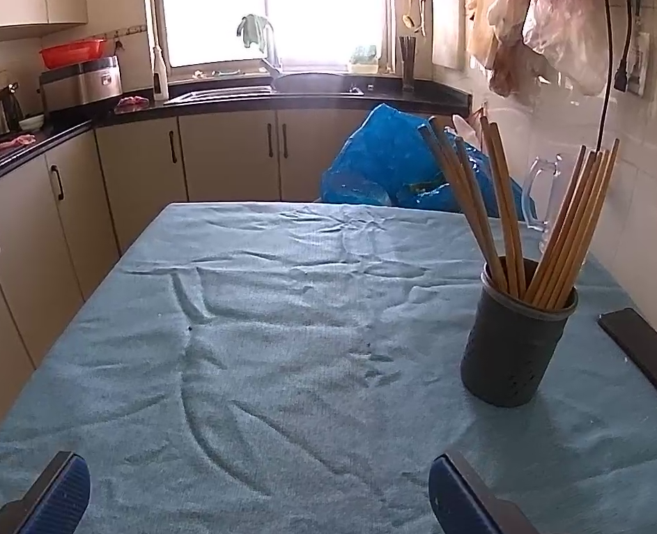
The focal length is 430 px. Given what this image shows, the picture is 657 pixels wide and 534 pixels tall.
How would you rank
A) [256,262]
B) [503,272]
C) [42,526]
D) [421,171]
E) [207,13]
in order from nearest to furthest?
[42,526]
[503,272]
[256,262]
[421,171]
[207,13]

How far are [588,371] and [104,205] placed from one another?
1.75 meters

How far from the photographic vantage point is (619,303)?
1.597 ft

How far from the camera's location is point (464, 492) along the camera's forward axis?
0.291 feet

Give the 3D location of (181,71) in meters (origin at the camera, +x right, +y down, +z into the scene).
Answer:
(-0.708, -1.039, 1.963)

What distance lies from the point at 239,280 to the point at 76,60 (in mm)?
1792

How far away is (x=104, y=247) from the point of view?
1601 millimetres

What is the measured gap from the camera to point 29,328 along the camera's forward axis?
107.0 centimetres

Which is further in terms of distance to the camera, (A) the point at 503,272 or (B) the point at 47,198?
(B) the point at 47,198

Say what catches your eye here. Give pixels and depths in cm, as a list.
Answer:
- blue tablecloth [265, 392]: 32.9 cm
- dark round utensil holder [515, 343]: 29.8 cm

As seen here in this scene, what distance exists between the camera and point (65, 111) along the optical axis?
4.571ft

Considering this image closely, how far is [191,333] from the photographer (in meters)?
0.39

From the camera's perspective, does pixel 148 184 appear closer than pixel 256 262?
No

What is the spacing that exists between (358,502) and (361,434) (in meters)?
0.06

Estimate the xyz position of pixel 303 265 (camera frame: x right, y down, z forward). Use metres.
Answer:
(-0.030, -0.002, 0.515)

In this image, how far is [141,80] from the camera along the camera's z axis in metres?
1.87

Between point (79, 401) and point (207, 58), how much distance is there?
2.09m

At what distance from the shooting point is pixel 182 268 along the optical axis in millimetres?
497
